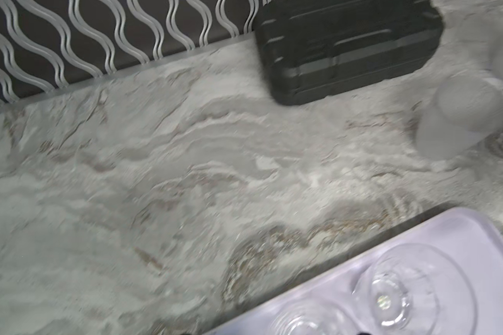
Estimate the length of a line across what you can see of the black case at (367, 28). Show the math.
Real size ≈ 24.3 cm
Edges: (261, 59), (434, 9)
Size in pixels = √((434 - 261)² + (59 - 9)²) = 180 px
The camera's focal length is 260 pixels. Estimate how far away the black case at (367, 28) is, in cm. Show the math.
Depth = focal length × real size / size in pixels = 260 × 24.3 / 180 = 35.1 cm
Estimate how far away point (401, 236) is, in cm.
30.4
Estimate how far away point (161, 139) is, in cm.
37.4
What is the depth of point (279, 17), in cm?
35.6
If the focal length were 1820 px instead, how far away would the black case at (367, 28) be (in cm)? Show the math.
Depth = focal length × real size / size in pixels = 1820 × 24.3 / 180 = 245.7 cm
